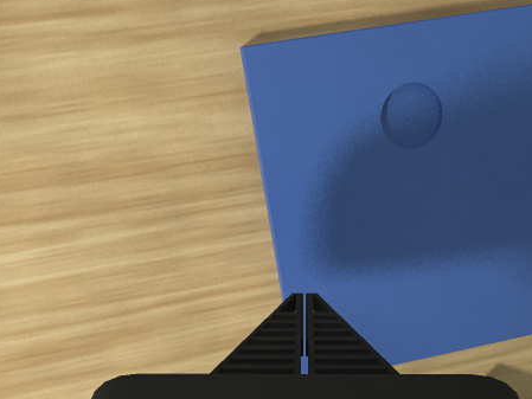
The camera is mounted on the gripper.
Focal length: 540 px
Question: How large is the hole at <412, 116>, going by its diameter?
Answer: approximately 2.3 centimeters

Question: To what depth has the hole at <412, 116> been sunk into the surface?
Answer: approximately 0.3 centimeters

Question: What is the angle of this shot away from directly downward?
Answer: approximately 13 degrees

